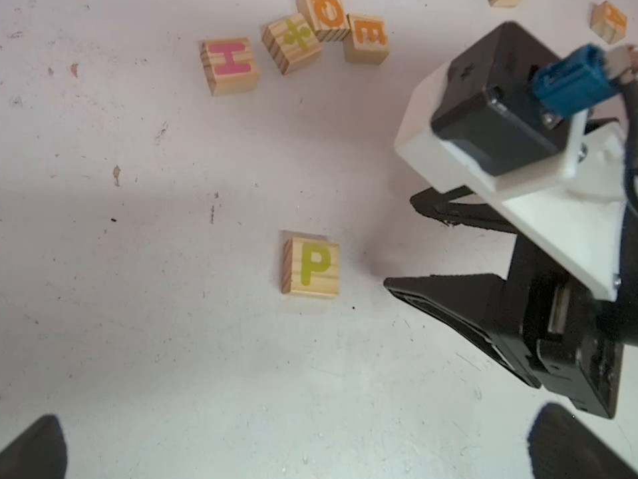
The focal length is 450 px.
[INFO] camera depth of point <517, 448>: 12.1 inches
[INFO] point <194, 432> depth value: 8.9 inches
[INFO] closest to lens, point <531, 369> or point <565, 249>: point <565, 249>
[INFO] point <154, 476> camera range: 8.5 inches
[INFO] greater camera distance (point <22, 448>, point <193, 66>): point <193, 66>
[INFO] distance point <22, 448> to point <531, 369>: 7.1 inches
